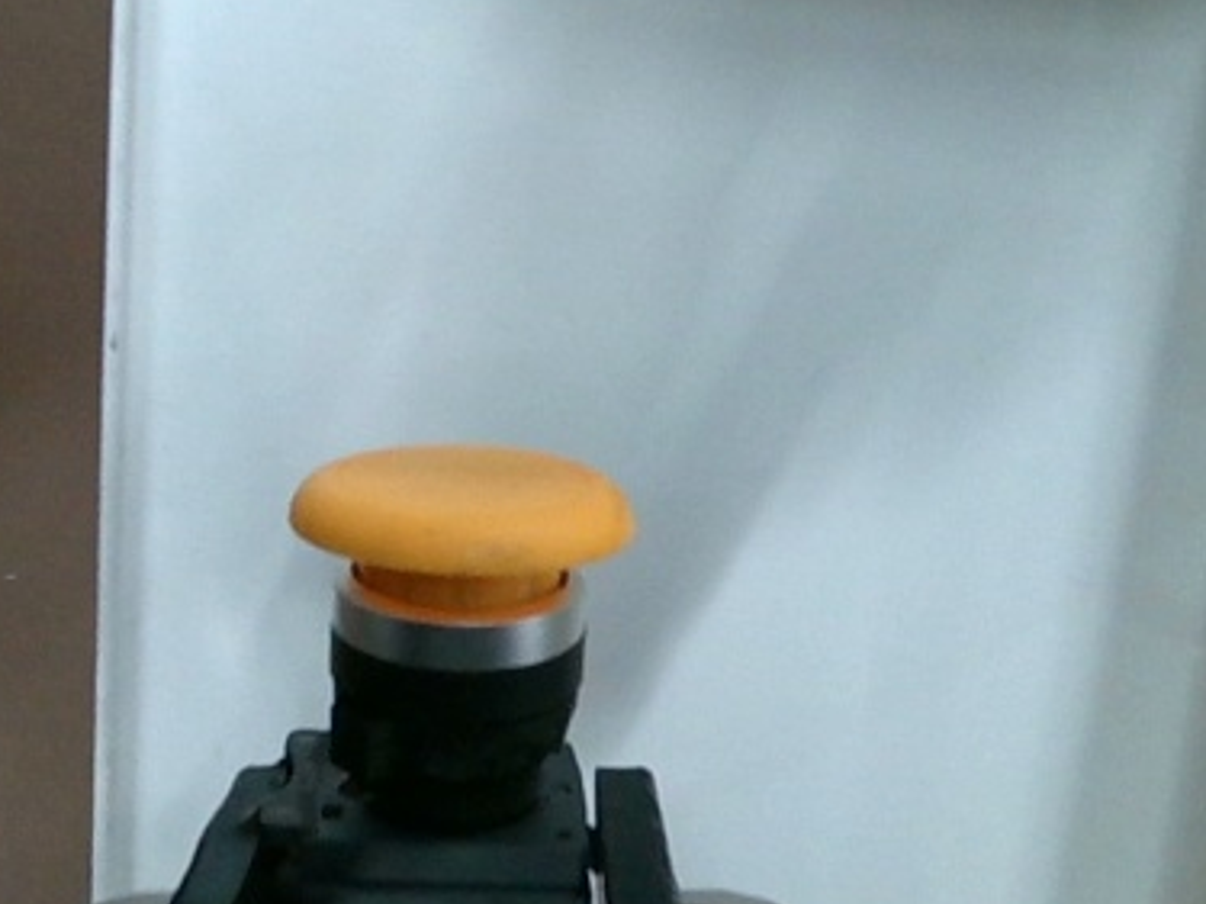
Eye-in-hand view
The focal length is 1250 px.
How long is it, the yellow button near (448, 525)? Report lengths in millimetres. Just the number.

41

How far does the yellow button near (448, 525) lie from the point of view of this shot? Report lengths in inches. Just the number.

5.8

